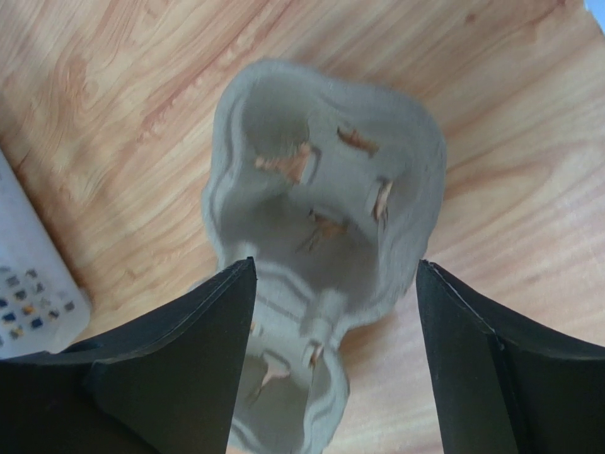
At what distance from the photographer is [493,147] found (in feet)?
0.562

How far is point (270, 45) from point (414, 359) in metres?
0.181

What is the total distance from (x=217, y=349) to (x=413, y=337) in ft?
0.447

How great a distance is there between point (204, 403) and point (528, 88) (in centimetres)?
16.4

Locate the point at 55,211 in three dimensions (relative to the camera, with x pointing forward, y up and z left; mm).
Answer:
(319, 12, 184)

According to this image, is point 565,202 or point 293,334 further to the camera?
point 293,334

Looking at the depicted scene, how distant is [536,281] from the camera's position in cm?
17.9

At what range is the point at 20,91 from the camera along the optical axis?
29.6cm

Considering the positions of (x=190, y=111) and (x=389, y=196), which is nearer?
(x=389, y=196)

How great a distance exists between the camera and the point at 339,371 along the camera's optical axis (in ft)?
0.655

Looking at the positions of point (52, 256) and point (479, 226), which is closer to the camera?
point (479, 226)

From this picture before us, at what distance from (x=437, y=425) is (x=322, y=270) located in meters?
0.116

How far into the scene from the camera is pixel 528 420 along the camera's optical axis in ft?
0.201

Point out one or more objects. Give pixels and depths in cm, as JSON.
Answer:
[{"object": "carrier", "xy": [325, 122], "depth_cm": 19.3}]

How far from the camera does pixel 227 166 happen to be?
0.628 feet

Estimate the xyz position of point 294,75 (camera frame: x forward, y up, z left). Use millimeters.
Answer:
(174, 64, 3)

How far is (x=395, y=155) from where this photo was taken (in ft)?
0.597

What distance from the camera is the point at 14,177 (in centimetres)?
31.3
